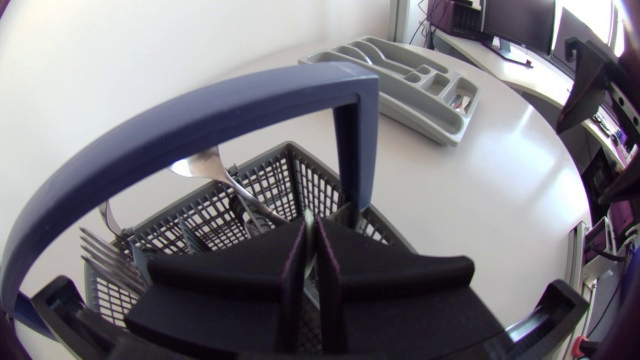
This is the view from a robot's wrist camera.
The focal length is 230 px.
From where this photo was taken, how far away is the spoon at (204,159), in inches? Leave out the unit. Answer: 6
Taking 4.1 inches as the threshold, is the blue handle at (200,119) beyond it from the camera? Answer: No
Checking: how far is the surface at (393,17) from my camera right now, in inches? Leave out the unit. Answer: 27
how far is it the blue handle at (200,119) to the spoon at (204,159)
Report lengths in inches. Leave out the unit. Answer: 4
Distance between the surface at (408,114) and the surface at (393,17) please
Report lengths in inches. Leave out the unit. Answer: 23
how far between the surface at (426,23) and the surface at (439,296)
Report lengths in inches. Leave out the unit. Answer: 57
Can you measure the surface at (429,160) to the surface at (184,77), in inches? Leave out the unit. Answer: 23
which is deeper the surface at (408,114) or the surface at (439,296) Answer: surface at (408,114)
